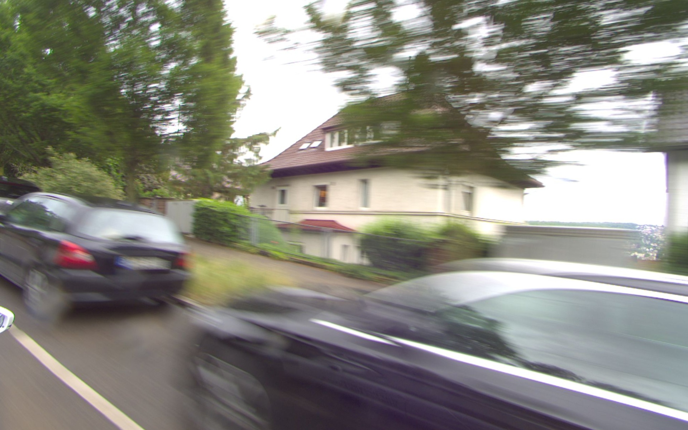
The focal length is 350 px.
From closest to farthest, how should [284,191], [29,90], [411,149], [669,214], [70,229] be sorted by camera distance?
[70,229]
[411,149]
[669,214]
[29,90]
[284,191]

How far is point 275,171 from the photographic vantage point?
19.0 meters

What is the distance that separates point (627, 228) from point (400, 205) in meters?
9.07

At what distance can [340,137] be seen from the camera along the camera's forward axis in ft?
17.6

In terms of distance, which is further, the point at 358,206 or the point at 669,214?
the point at 358,206

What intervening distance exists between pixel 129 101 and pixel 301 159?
12.2 metres

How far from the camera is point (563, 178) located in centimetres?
413

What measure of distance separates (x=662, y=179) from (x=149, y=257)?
511 inches

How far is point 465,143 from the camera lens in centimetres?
424

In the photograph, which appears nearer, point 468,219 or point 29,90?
point 468,219

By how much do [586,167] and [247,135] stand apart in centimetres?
1641

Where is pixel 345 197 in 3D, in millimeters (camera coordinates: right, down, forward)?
(16, -1221, 16348)

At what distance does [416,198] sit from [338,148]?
6280 mm

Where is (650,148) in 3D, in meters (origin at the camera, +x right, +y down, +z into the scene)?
(2.99, -0.72, 3.46)

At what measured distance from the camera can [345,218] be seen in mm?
16289

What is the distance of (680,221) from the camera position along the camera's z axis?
9958mm

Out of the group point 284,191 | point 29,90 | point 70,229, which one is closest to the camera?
point 70,229

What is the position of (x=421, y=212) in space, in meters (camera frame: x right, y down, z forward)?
(2.90, -0.44, 13.45)

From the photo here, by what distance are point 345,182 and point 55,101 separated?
1089 centimetres

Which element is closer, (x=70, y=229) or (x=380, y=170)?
(x=70, y=229)

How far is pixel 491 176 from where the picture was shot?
18.5 feet

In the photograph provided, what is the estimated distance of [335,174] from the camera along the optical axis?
16.9 metres

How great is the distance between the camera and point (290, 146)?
22.5 m
